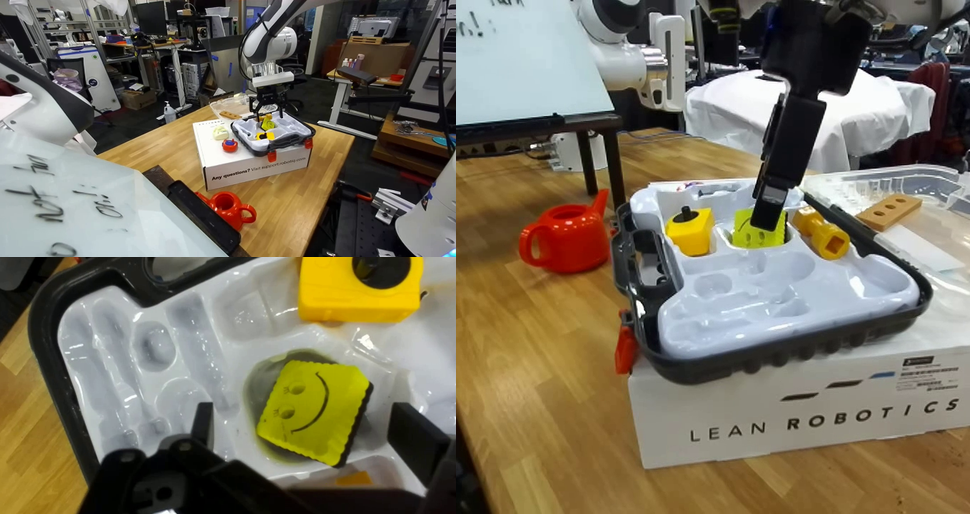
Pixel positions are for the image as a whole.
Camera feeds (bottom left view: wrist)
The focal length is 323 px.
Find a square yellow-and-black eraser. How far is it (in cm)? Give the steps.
Pixel: (315, 413)
Edge pixels: (297, 453), (332, 363)
Size in pixels = √((332 − 297)² + (453 − 363)²) = 97 px
Physical size ≈ 5.2 cm
Depth = focal length × physical size / size in pixels = 323 × 5.2 / 97 = 17.3 cm
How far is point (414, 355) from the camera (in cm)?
19.2
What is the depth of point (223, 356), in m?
0.180
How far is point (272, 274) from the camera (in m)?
0.183
